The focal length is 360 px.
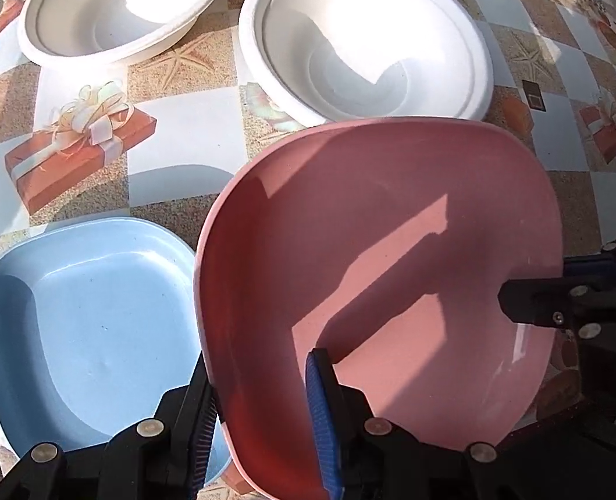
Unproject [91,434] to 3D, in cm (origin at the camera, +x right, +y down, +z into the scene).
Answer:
(-11.4, 9.9, 14.8)

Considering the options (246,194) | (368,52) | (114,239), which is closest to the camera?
(246,194)

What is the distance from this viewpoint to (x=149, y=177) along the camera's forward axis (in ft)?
0.558

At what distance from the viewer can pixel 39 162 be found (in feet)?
0.526

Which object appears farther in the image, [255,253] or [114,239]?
[114,239]

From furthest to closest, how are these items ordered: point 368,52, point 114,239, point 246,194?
point 368,52 → point 114,239 → point 246,194

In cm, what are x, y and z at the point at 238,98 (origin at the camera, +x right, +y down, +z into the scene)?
(-3.6, -8.3, 18.0)

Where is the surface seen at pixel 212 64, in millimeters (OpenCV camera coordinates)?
(-52, -107, 180)

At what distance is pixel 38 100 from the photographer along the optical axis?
0.162 meters

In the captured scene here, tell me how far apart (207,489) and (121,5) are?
307 mm

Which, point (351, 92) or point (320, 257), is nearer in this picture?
point (320, 257)

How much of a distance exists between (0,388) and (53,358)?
37 millimetres

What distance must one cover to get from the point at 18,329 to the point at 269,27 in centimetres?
20.5

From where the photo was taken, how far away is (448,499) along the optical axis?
0.061 m

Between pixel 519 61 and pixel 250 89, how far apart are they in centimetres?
20.3

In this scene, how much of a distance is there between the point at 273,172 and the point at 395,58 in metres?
0.143

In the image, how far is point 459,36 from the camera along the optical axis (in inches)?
6.34

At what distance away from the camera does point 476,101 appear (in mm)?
153

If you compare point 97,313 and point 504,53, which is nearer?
point 97,313

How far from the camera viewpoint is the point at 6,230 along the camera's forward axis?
0.503 ft

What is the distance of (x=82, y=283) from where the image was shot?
0.510ft

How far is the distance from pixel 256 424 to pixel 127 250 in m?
0.103

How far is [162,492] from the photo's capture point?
0.187 ft
